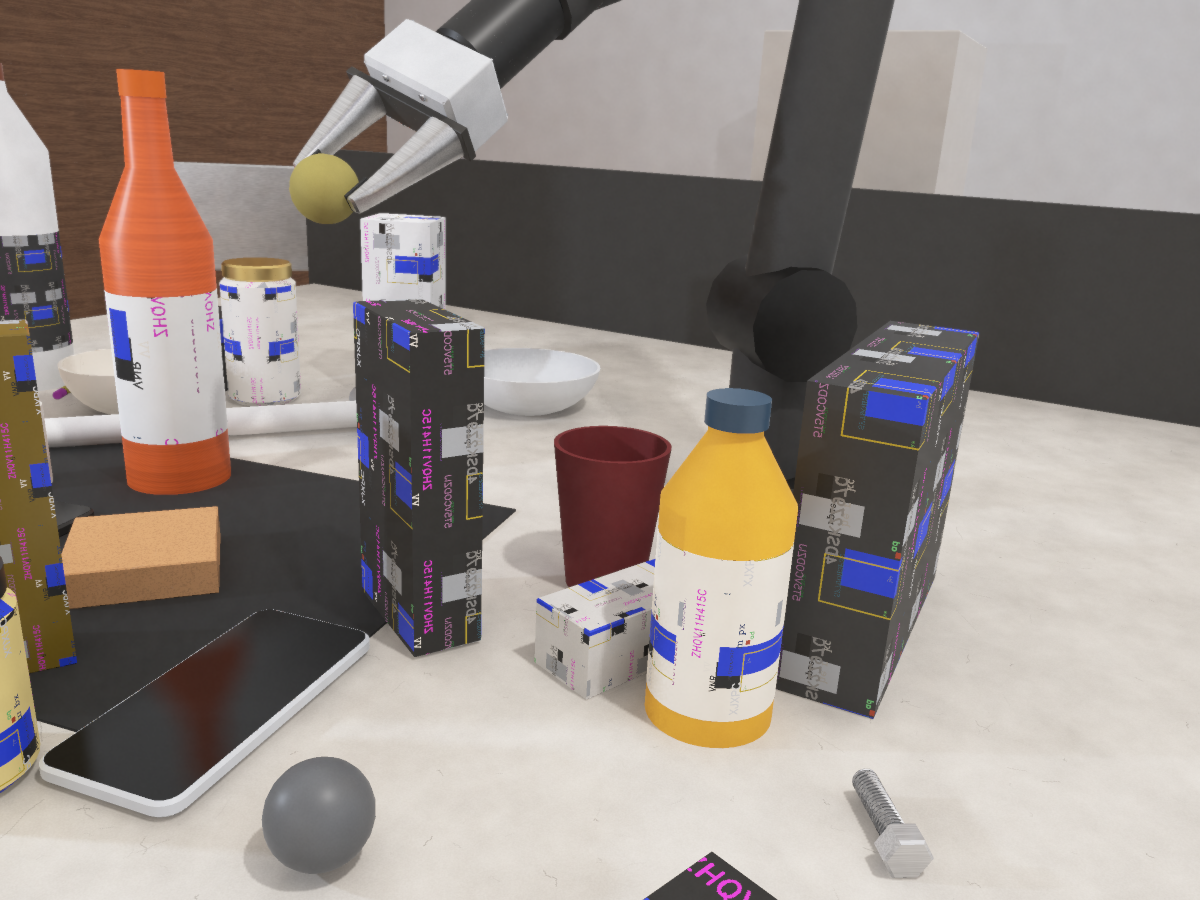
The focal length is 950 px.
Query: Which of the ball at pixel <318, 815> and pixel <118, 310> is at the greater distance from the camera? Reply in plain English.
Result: It would be pixel <118, 310>.
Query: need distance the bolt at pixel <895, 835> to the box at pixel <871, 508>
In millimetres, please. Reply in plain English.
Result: Roughly 149 mm in a straight line.
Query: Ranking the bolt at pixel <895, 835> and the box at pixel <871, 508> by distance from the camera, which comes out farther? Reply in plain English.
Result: The box.
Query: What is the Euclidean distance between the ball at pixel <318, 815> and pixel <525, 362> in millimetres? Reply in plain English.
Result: Estimated: 738 mm.
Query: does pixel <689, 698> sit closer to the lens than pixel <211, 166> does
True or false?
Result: true
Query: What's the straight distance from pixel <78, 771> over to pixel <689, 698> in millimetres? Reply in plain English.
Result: My estimate is 271 mm.
